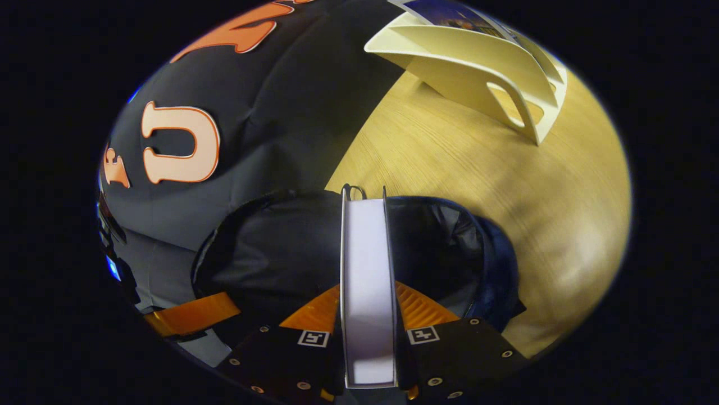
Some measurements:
**Question:** For my depth test, please say which of the spot at pixel column 381, row 241 and the spot at pixel column 342, row 121 is the farther object. Reply in plain English.
**Answer:** Between the spot at pixel column 342, row 121 and the spot at pixel column 381, row 241, the one that lies farther from the camera is the spot at pixel column 342, row 121.

**Question:** distance from camera to the spot at pixel column 452, row 193? Reply in plain English.
**Answer:** From the lens, the spot at pixel column 452, row 193 is about 24.9 cm away.

**Question:** What is the depth value of the spot at pixel column 324, row 111? Reply in plain English.
**Answer:** Measured from the camera, the spot at pixel column 324, row 111 is 38.6 cm away.

